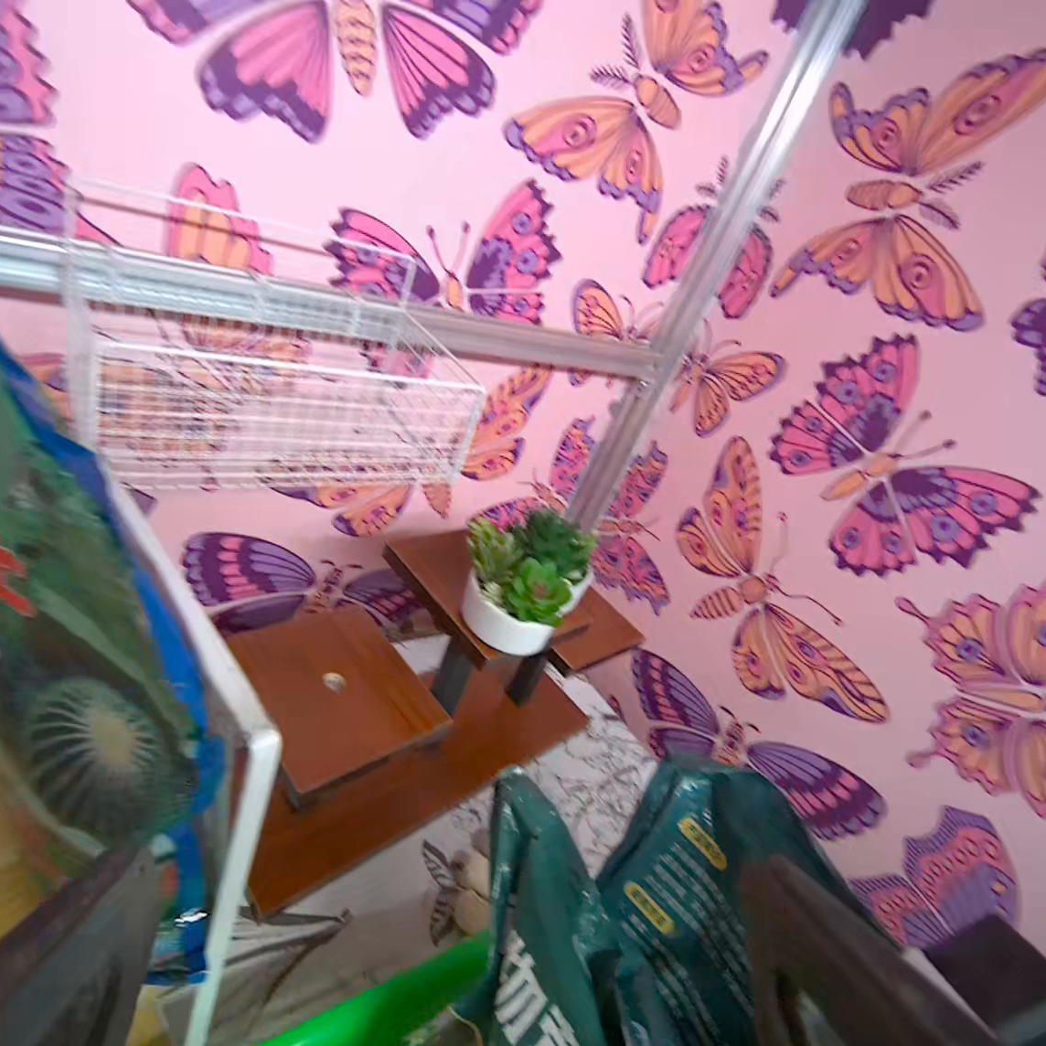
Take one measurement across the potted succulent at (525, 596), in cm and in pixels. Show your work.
True size ≈ 11.5 cm
Endpoints: (521, 655), (532, 514)
Apparent size = √((532 - 521)² + (655 - 514)²) = 141 px
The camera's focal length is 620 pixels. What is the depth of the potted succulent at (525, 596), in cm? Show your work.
Distance = focal length × true size / apparent size = 620 × 11.5 / 141 = 50.6 cm
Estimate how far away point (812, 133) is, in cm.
65.7
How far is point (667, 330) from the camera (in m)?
0.782
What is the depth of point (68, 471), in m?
0.173
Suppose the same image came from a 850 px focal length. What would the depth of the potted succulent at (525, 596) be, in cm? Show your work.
Distance = focal length × true size / apparent size = 850 × 11.5 / 141 = 69.3 cm
